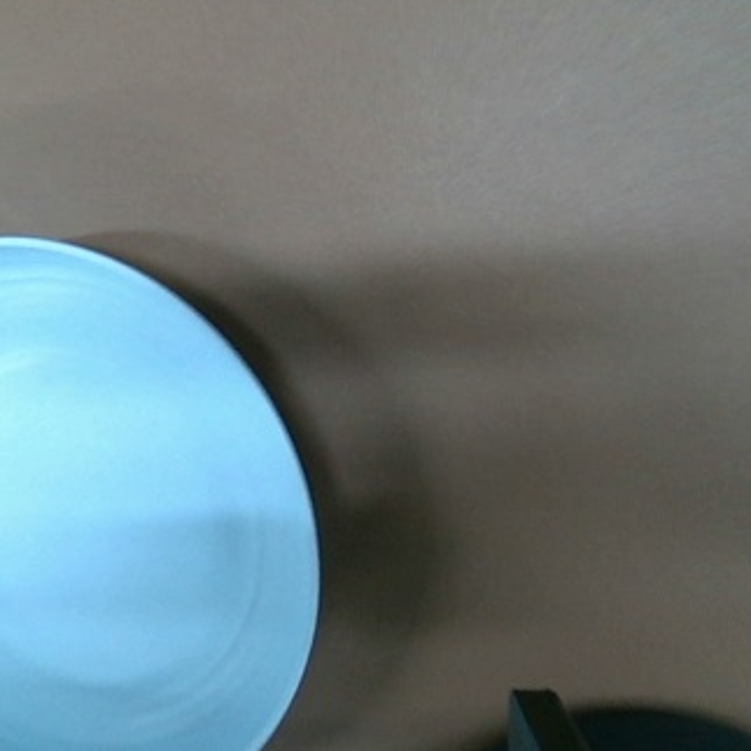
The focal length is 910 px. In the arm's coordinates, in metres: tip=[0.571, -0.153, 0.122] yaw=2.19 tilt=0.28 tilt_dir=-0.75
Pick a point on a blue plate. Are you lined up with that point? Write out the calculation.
Blue plate: at (52, 511)
Spot straight below the gripper: (376, 500)
Error right in the image ~ -0.114 m
Error up in the image ~ -0.011 m
Image right, in the arm's axes = (cos(yaw), sin(yaw)) = (cos(2.19), sin(2.19)) = (-0.580, 0.814)
Image up, in the arm's axes = (-sin(yaw), cos(yaw)) = (-0.814, -0.580)
Move = error right * image right + error up * image up = -0.114 * (-0.580, 0.814) + (-0.011) * (-0.814, -0.580) = (0.075, -0.086) m
Goal = tip + move = (0.571, -0.153) + (0.075, -0.086) = (0.646, -0.239) m
Length of the move = sqrt(0.075**2 + (-0.086)**2) = 0.114 m
Lined up (within 0.02 m)? 0.114 >= 0.02, so no
